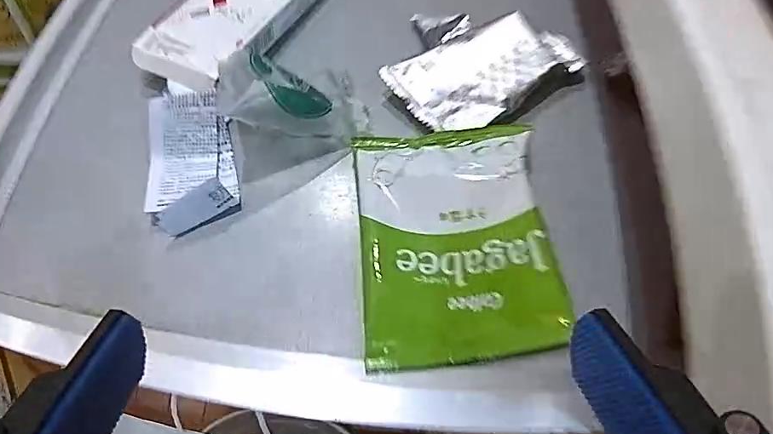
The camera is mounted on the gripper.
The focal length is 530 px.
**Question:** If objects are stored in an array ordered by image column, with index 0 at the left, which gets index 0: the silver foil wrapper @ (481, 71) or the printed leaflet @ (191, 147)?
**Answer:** the printed leaflet

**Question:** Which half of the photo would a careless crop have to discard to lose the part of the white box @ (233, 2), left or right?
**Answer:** left

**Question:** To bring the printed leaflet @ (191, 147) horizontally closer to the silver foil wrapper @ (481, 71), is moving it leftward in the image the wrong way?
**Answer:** yes

